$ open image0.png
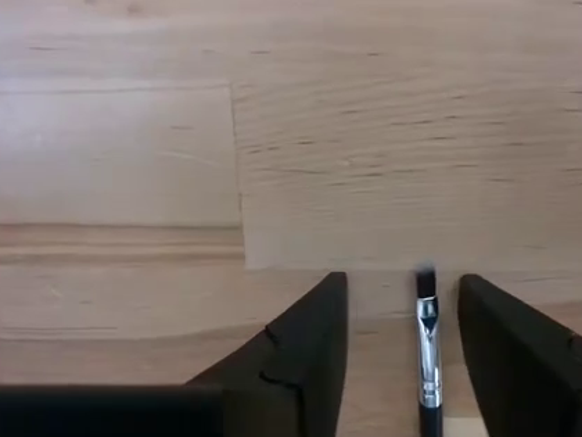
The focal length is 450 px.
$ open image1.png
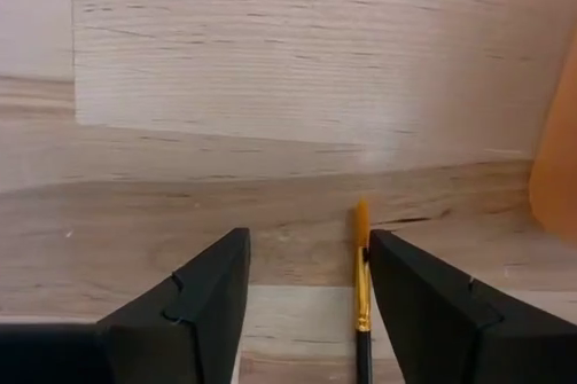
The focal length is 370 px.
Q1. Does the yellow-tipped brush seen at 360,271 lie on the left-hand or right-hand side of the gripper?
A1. right

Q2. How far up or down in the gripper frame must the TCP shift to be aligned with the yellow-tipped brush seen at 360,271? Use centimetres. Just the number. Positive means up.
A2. -1.0

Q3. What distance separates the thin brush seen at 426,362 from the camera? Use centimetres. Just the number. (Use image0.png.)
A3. 11.9

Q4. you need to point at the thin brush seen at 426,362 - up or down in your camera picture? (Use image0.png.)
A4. down

